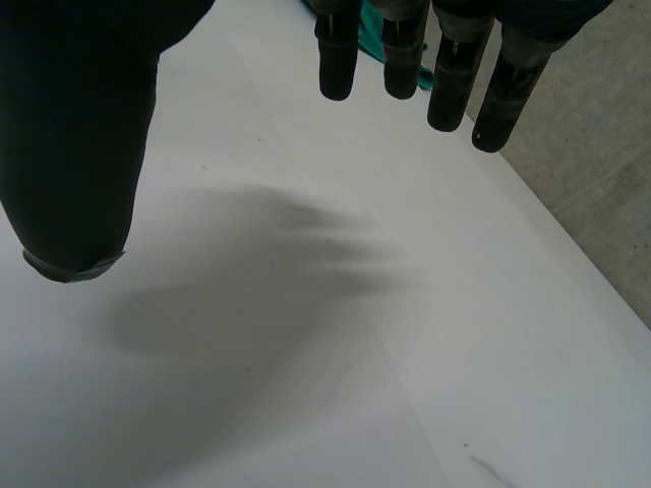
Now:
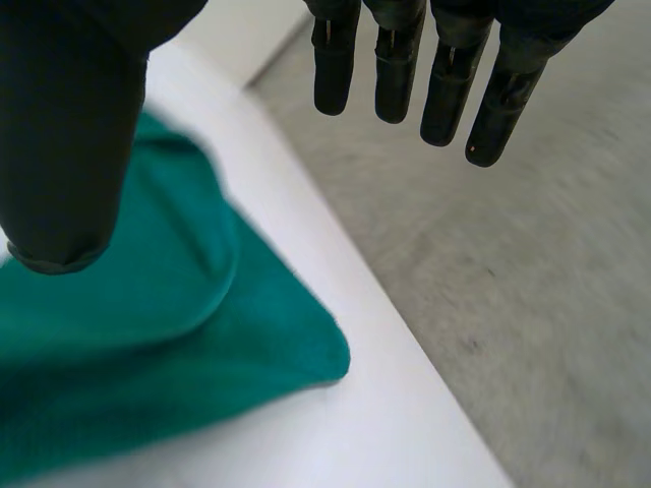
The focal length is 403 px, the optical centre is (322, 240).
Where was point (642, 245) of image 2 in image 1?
out of view
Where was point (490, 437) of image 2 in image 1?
out of view
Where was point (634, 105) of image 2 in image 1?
out of view
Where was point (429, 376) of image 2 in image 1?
[646, 337]
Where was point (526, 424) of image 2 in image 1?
out of view
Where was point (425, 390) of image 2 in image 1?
[649, 354]
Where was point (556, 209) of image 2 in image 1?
out of view
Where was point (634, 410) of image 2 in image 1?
out of view
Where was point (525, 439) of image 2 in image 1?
out of view
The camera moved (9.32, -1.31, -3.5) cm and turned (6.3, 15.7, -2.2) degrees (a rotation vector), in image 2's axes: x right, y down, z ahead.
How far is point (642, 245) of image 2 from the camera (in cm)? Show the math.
In image 1: out of view, so can't triangulate
Depth ≈ 54.6 cm
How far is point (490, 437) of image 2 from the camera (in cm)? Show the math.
In image 1: out of view, so can't triangulate
Depth ≈ 61.0 cm
